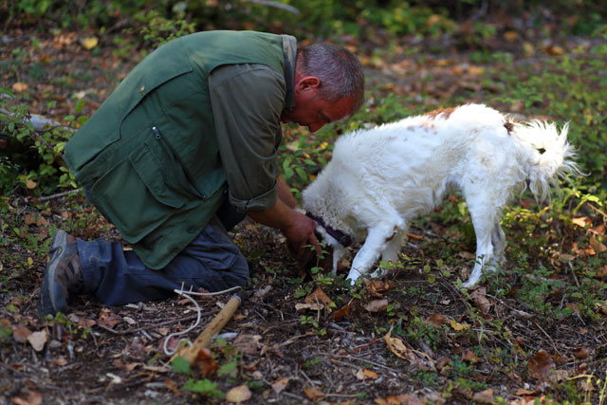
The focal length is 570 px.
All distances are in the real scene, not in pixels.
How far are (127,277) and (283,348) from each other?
1124 mm

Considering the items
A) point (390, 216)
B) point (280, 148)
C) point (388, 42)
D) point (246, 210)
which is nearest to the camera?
point (246, 210)

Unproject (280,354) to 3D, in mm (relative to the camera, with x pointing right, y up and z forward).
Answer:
(-138, -898, 3375)

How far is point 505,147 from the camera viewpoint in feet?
15.5

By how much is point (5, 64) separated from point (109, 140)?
4.26 metres

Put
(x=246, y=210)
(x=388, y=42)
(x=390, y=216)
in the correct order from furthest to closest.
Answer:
(x=388, y=42) → (x=390, y=216) → (x=246, y=210)

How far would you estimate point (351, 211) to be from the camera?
472 centimetres

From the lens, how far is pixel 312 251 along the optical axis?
4422 millimetres

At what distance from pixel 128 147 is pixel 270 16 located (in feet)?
21.9

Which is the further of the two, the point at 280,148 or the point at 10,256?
the point at 280,148

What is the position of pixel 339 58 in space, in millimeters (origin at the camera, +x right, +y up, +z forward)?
(224, 910, 3600)

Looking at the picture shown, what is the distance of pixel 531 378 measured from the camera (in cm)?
354

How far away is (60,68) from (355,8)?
6391 mm

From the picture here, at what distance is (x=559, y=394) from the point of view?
11.2 ft

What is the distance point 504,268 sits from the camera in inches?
197

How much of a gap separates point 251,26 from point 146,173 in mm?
6290

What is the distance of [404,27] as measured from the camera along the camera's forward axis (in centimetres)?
1125

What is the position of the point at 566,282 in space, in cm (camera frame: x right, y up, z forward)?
(213, -64, 461)

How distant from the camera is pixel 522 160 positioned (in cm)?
484

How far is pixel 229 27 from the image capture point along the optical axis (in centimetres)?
909

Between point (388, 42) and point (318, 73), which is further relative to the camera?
point (388, 42)

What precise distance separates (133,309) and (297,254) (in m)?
1.30
